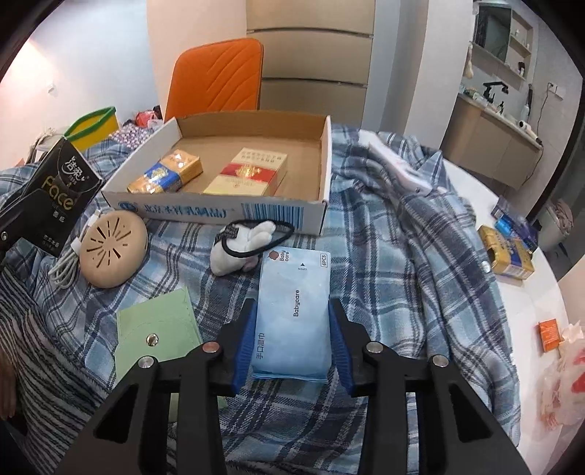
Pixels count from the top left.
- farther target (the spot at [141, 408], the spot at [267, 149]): spot at [267, 149]
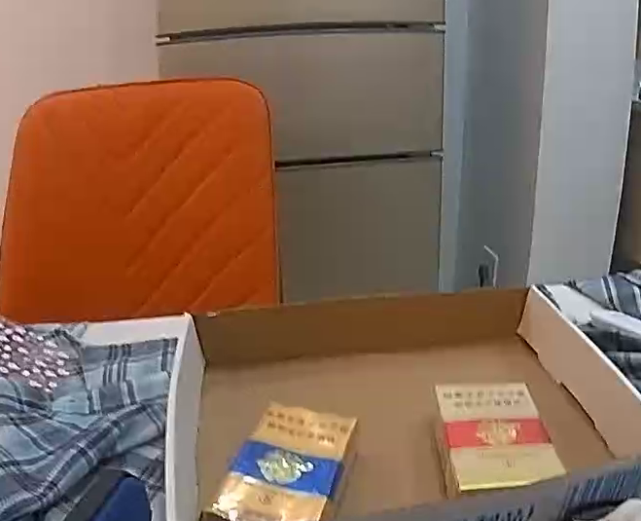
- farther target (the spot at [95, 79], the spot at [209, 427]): spot at [95, 79]
